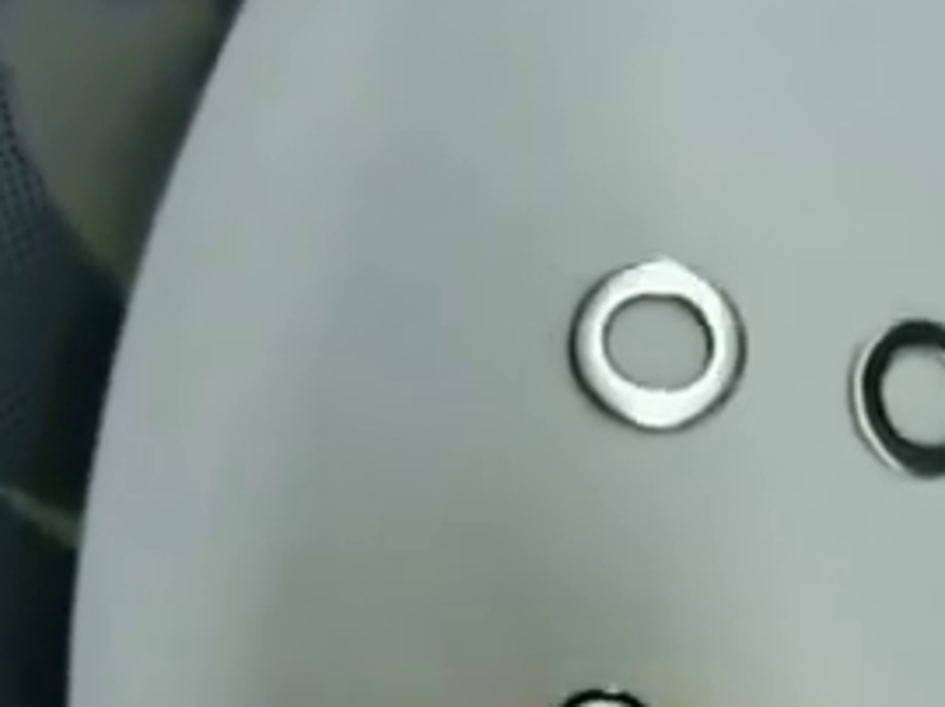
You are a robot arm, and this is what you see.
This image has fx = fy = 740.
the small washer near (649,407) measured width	3.6 cm
